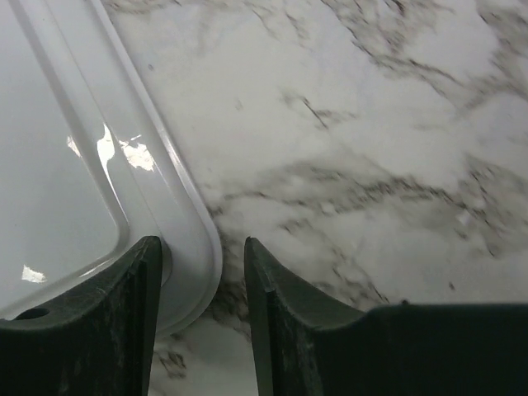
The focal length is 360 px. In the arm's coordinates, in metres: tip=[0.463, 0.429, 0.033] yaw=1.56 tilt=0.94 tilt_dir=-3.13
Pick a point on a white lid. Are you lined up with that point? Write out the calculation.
White lid: at (28, 99)
Spot straight below the gripper: (203, 244)
Offset right in the image ≈ -0.078 m
Offset up in the image ≈ 0.066 m
Image right, in the arm's axes = (cos(yaw), sin(yaw)) = (cos(1.56), sin(1.56)) = (0.011, 1.000)
Image up, in the arm's axes = (-sin(yaw), cos(yaw)) = (-1.000, 0.011)
Move = offset right × image right + offset up × image up = -0.078 × (0.011, 1.000) + 0.066 × (-1.000, 0.011) = (-0.067, -0.077) m
Target = tip + move = (0.463, 0.429) + (-0.067, -0.077) = (0.396, 0.352) m
Length of the move = √((-0.067)² + (-0.077)²) = 0.102 m
Lined up (within 0.02 m)? 0.102 ≥ 0.02, so no
